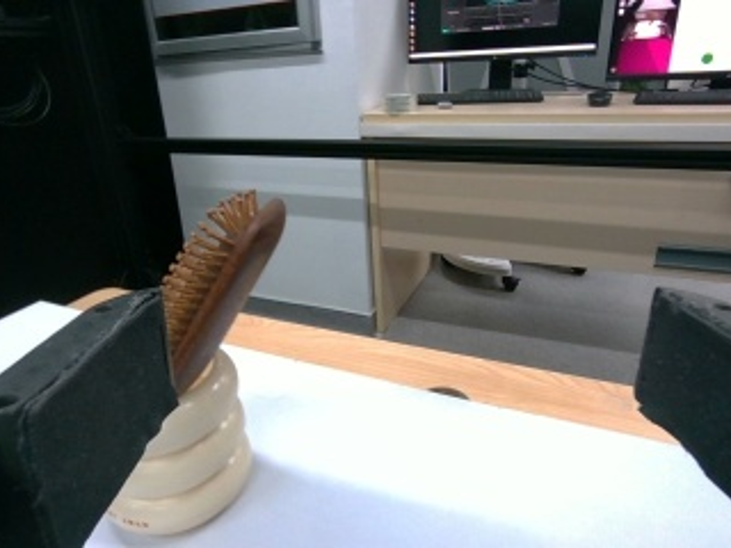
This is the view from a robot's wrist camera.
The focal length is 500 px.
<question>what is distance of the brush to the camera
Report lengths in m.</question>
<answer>0.25</answer>
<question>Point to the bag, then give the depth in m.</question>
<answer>No bag in view.</answer>
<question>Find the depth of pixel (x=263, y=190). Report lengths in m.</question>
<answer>1.65</answer>
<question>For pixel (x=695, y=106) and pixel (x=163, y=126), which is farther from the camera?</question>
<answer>pixel (x=163, y=126)</answer>
